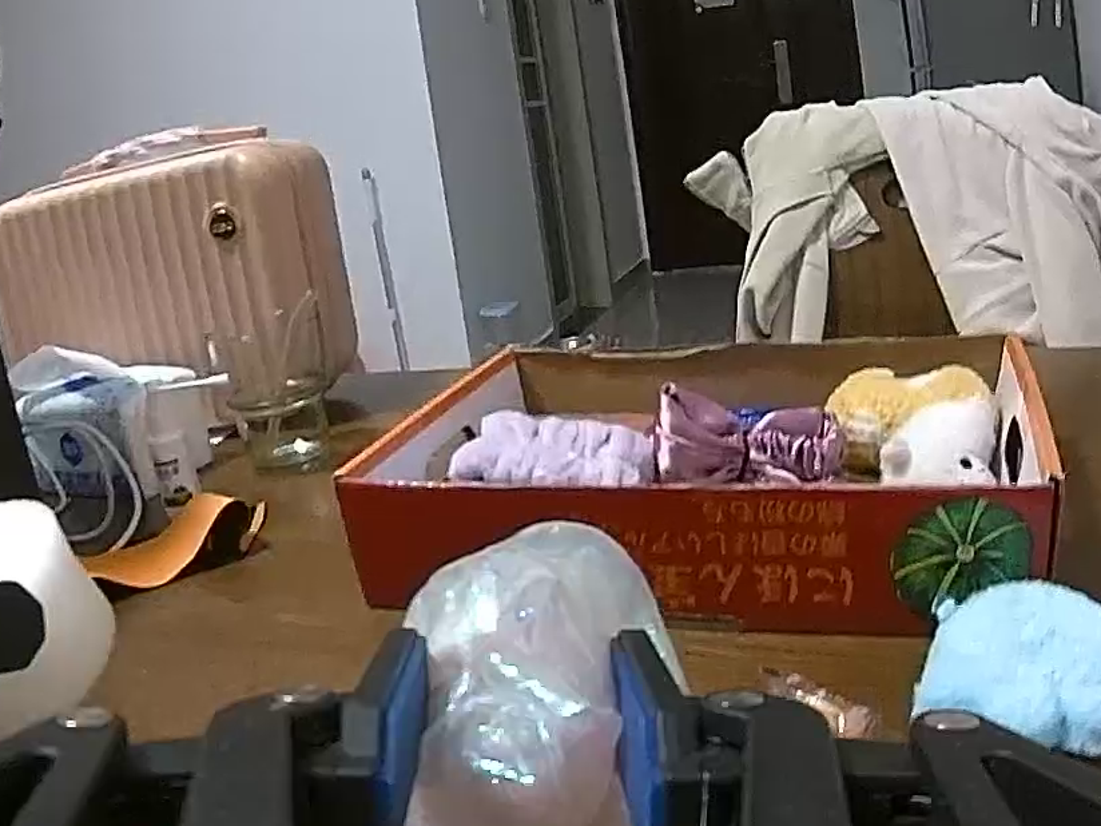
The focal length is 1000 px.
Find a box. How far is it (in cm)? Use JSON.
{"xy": [859, 555], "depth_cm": 37.9}
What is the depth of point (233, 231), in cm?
74.3
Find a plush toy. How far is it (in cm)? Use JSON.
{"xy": [1037, 658], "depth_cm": 30.1}
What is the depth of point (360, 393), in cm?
87.5
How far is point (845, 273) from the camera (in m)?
1.231
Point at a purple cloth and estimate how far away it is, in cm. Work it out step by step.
Position in the image: (703, 447)
Endpoints: (656, 433), (839, 433)
Apparent size = 839 - 656 = 183 px
Actual size ≈ 9.7 cm
Depth = focal length · actual size / apparent size = 1000 · 9.7 / 183 = 53.0 cm
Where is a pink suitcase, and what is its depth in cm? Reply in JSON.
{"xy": [169, 242], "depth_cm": 75.3}
